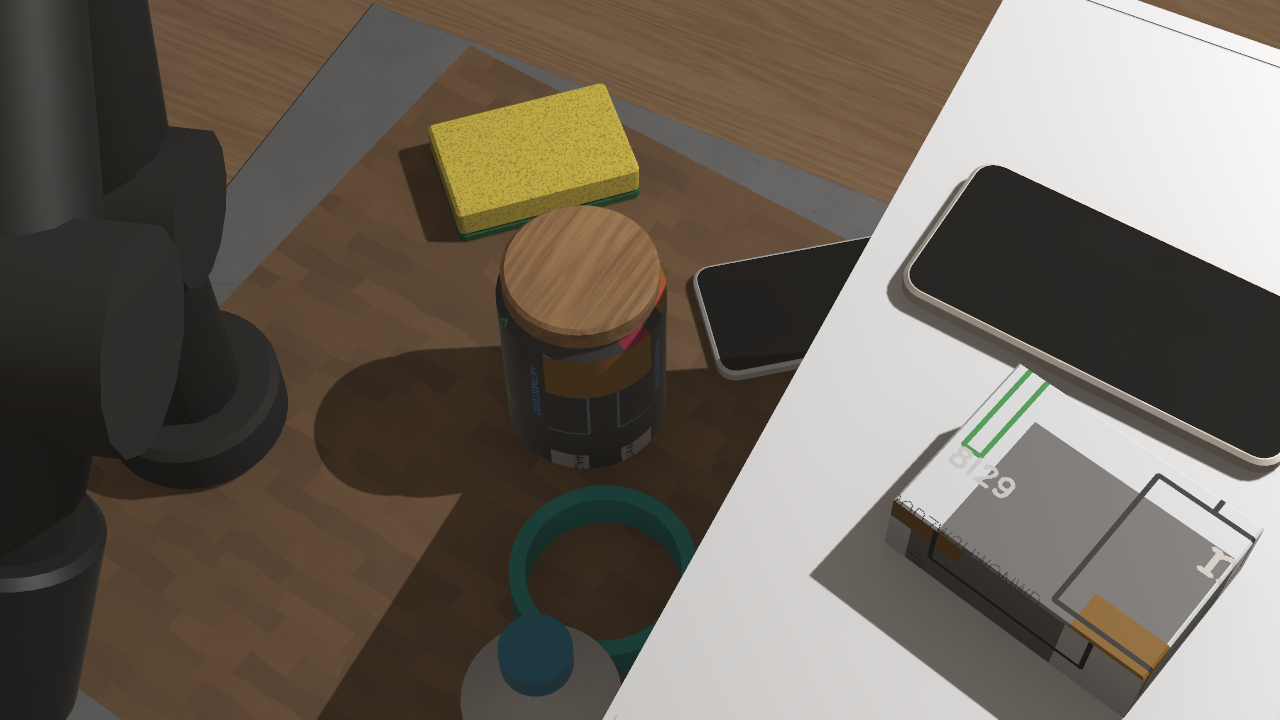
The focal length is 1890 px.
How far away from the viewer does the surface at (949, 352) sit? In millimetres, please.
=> 670 millimeters
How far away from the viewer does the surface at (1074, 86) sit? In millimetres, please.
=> 737 millimeters
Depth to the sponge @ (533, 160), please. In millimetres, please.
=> 1052 millimeters
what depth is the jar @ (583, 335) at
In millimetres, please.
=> 871 millimeters
